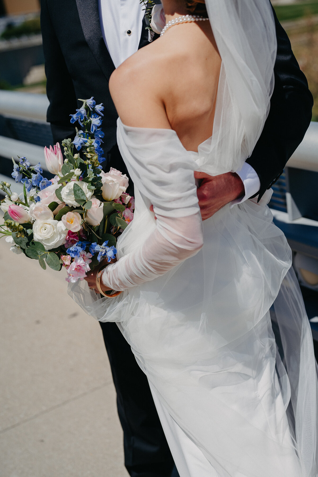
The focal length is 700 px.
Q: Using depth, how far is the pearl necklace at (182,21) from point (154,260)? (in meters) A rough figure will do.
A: 0.5 metres.
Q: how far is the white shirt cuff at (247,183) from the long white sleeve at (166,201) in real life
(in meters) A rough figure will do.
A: 0.3 metres.
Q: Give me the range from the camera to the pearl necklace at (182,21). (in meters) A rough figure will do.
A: 1.4 metres.
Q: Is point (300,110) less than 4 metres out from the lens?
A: Yes.
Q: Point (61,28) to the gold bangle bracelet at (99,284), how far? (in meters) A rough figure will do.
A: 0.7 metres.
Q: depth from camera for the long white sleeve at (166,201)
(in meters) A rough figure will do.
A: 1.4 metres.
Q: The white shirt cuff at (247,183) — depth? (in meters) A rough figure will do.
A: 1.6 metres.
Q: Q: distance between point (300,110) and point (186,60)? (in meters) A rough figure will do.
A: 0.4 metres.
